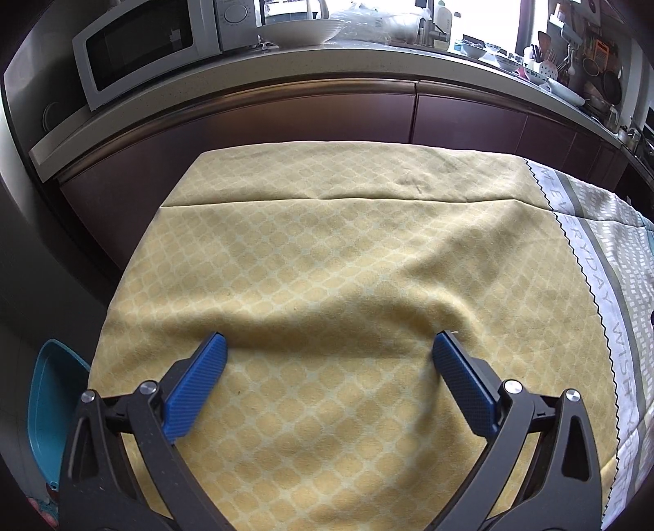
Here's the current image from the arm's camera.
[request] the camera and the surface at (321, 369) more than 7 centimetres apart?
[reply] yes
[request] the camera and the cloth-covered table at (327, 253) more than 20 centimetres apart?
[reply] no
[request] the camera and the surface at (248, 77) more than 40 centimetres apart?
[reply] no
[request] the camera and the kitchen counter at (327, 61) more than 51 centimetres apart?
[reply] no
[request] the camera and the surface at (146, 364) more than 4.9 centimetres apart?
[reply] yes
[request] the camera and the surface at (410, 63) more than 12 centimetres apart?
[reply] yes
